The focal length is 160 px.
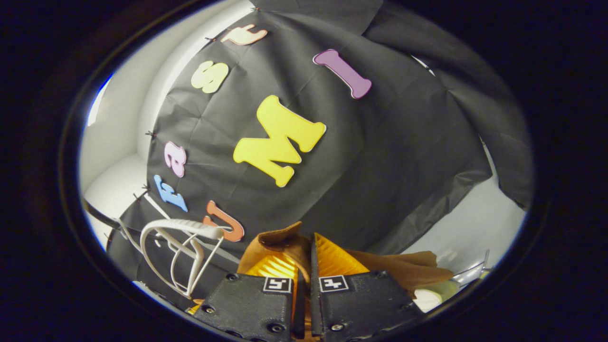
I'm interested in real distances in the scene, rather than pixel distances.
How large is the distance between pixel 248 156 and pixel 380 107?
66.9cm

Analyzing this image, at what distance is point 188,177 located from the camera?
0.721 metres

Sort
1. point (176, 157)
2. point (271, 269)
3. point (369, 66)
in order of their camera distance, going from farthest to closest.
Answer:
point (176, 157)
point (369, 66)
point (271, 269)

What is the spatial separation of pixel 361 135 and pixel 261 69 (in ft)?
1.938

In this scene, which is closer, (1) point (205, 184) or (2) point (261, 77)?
(2) point (261, 77)

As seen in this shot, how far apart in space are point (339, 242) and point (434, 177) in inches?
30.71

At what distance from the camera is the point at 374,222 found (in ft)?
2.719

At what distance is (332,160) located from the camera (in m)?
0.668

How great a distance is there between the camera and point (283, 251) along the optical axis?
10.0 centimetres

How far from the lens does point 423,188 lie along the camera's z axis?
74.0 centimetres

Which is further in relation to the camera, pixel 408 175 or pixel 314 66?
pixel 408 175

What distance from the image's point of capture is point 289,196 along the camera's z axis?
73.4 centimetres

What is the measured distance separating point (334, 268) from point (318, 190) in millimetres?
647

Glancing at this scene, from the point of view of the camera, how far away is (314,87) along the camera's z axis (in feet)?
1.826

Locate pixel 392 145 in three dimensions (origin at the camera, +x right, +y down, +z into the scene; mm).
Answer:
(430, -166, 652)

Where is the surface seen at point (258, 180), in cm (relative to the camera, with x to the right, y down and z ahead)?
(-22.4, 3.3, 70.9)

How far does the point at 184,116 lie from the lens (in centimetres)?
61.0

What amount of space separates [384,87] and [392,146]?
336 mm

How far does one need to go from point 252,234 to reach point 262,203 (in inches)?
11.08

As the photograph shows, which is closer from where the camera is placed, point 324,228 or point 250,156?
point 250,156

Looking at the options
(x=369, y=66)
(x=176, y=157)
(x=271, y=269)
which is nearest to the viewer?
(x=271, y=269)

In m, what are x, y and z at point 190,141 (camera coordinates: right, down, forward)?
(-0.638, -0.208, 0.654)

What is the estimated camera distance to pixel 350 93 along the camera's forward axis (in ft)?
1.836
